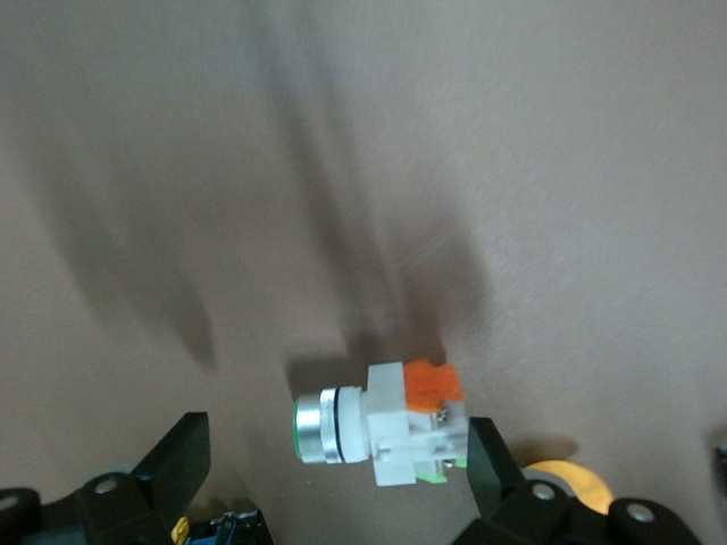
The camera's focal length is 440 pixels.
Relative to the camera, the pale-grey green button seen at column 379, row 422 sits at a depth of 148 millimeters.
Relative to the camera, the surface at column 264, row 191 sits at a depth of 164 millimeters.
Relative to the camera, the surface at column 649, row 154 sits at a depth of 154 millimeters.
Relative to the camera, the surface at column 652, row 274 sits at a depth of 166 millimeters.
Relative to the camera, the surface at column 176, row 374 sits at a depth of 186 millimeters.
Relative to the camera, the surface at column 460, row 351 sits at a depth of 178 millimeters.
